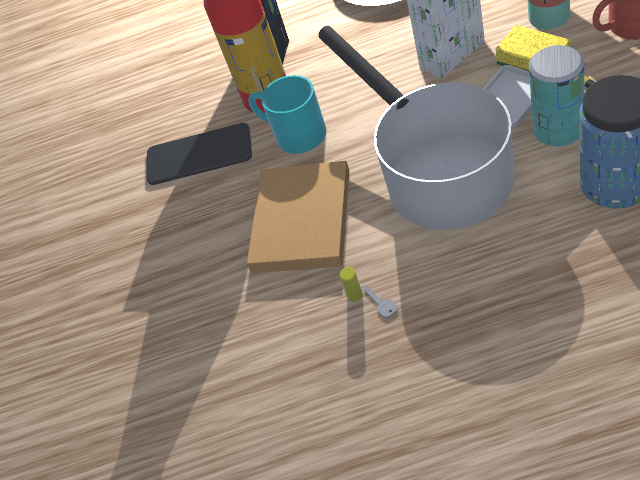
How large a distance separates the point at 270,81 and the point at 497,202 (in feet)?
1.287

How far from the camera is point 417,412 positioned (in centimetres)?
100.3

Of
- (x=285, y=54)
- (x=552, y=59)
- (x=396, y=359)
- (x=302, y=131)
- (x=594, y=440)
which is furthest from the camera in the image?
(x=285, y=54)

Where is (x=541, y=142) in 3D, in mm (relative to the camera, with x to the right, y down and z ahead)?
(291, -128, 1195)

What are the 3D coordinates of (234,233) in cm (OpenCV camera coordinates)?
(-11.5, -0.9, 122.7)

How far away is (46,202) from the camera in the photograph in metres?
1.351

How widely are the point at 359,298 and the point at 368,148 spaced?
255 mm

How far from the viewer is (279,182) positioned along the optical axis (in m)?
1.235

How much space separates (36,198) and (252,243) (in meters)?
0.389

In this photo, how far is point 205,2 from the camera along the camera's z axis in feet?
4.043

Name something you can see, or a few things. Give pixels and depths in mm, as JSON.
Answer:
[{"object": "can", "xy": [556, 94], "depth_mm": 1113}, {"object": "box", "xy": [299, 218], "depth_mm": 1187}]

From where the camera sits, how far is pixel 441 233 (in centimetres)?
114.7

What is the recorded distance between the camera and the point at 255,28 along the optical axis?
125.1 cm

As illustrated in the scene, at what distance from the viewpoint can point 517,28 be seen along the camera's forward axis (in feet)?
4.275

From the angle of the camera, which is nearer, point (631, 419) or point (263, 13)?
point (631, 419)

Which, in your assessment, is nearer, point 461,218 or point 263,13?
point 461,218

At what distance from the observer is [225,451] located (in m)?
1.028

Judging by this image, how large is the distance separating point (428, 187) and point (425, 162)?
5.58 inches
